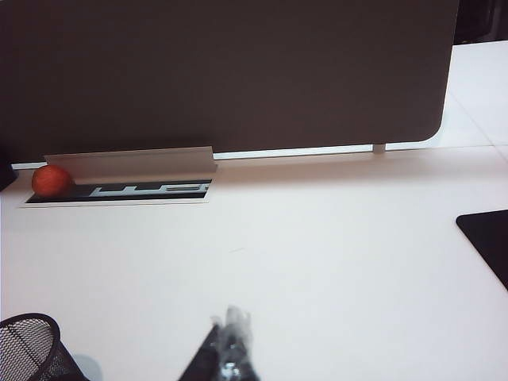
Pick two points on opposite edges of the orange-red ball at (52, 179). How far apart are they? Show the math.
Physical span ≈ 6.2 cm
Edges: (52, 165), (52, 196)
Span in pixels = 196 - 165 = 31 px
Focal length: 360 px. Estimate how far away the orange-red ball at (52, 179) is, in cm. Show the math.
Distance = focal length × physical span / span in pixels = 360 × 6.2 / 31 = 72.0 cm
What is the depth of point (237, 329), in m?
0.411
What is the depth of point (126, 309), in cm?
45.7
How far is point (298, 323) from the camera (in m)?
0.407
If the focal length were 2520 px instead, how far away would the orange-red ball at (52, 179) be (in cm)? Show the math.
Distance = focal length × physical span / span in pixels = 2520 × 6.2 / 31 = 504.0 cm
